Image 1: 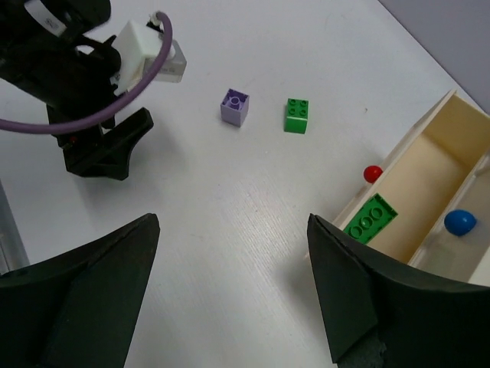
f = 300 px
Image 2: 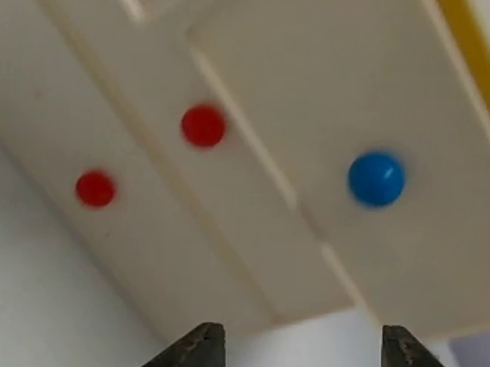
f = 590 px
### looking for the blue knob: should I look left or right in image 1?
right

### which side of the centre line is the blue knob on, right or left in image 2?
right

